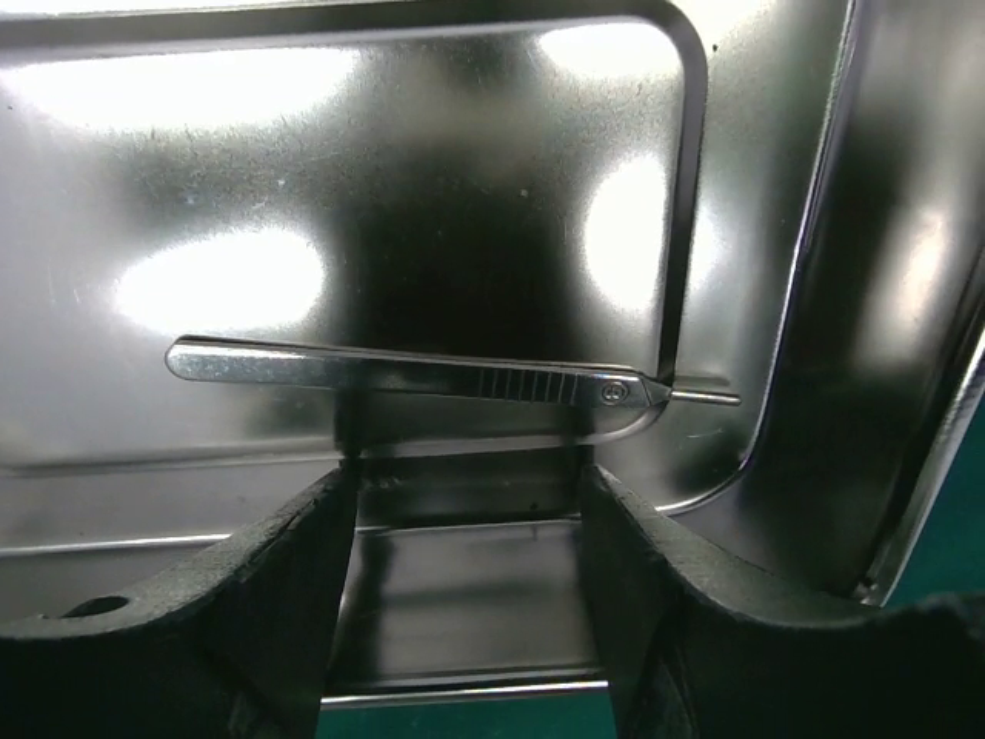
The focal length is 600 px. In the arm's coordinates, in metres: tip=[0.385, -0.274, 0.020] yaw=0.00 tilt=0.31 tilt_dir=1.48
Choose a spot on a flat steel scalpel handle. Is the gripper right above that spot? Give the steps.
Flat steel scalpel handle: at (416, 376)
Going straight down, the gripper lands at: (469, 473)
Error right in the picture ≈ -0.011 m
Error up in the picture ≈ 0.027 m
Picture right, in the arm's axes = (cos(yaw), sin(yaw)) = (cos(0.00), sin(0.00)) = (1.000, 0.000)
Picture up, in the arm's axes = (-sin(yaw), cos(yaw)) = (0.000, 1.000)
Move = error right × picture right + error up × picture up = -0.011 × (1.000, 0.000) + 0.027 × (0.000, 1.000) = (-0.011, 0.027) m
Goal = tip + move = (0.385, -0.274) + (-0.011, 0.027) = (0.374, -0.247) m
Length of the move = √((-0.011)² + 0.027²) = 0.029 m
Lined up (within 0.02 m)? 0.029 ≥ 0.02, so no
